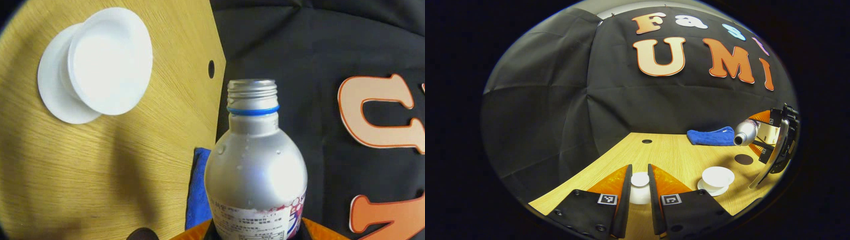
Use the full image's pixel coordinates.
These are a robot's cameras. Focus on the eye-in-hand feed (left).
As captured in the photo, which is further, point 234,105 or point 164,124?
point 164,124

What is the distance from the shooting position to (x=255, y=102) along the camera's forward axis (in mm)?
90

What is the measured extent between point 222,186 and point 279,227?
4.3cm

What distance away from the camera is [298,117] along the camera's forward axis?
1.741 feet

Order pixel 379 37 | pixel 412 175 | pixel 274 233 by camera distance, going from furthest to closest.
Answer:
pixel 379 37, pixel 412 175, pixel 274 233

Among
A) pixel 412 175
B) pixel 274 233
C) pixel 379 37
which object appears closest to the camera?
pixel 274 233

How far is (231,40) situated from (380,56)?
1.988 feet

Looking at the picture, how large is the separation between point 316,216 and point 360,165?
0.20 m

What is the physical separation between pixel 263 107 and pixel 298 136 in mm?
472

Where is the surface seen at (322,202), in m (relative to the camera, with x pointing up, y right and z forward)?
(-0.242, 0.278, 0.402)

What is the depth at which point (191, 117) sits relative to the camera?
0.44m

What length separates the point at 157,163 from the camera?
29.6 centimetres

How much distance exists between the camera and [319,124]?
0.50m

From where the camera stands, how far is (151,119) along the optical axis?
0.959 ft

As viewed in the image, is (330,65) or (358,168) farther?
(330,65)

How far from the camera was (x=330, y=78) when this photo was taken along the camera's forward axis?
54.3 centimetres

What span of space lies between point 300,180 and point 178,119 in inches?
12.37

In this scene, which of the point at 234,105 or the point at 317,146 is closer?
the point at 234,105

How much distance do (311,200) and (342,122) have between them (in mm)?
268

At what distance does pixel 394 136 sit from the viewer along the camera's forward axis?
0.38m

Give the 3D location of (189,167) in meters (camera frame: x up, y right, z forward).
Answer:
(-0.112, -0.052, 0.405)

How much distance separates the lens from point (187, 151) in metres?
0.41

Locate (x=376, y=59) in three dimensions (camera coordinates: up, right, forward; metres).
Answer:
(0.286, 0.594, 0.508)
